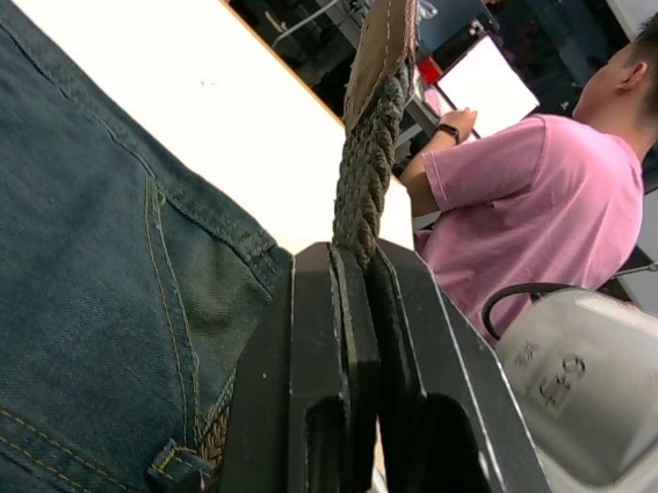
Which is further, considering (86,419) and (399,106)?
(86,419)

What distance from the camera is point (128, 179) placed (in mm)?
294

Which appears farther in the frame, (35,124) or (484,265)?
(484,265)

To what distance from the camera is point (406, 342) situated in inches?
2.44

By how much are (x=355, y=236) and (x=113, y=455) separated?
161 millimetres

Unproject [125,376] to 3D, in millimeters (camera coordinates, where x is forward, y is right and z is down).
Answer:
(207, -92, 59)

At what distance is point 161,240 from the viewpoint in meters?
0.283

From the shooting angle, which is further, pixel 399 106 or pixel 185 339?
pixel 185 339

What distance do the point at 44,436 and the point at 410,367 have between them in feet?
0.556

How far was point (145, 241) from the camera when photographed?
271 millimetres

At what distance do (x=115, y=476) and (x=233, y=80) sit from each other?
411 mm

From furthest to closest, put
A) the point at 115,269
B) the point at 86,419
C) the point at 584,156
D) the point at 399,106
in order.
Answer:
the point at 584,156 > the point at 115,269 > the point at 86,419 > the point at 399,106

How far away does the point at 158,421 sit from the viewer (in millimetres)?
205

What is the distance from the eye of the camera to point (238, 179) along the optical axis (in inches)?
15.63

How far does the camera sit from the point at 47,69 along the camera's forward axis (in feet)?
0.967

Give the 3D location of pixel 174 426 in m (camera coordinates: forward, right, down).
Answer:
(0.210, -0.071, 0.082)

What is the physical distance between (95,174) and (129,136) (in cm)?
5.3

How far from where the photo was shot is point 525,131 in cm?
82.1

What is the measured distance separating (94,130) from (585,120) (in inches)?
35.89

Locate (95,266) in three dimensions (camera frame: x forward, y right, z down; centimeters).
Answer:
(23.3, -12.0, 1.0)

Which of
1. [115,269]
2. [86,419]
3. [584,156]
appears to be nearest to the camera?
[86,419]

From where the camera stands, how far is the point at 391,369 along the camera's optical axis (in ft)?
0.207

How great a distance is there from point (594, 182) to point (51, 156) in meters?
0.851
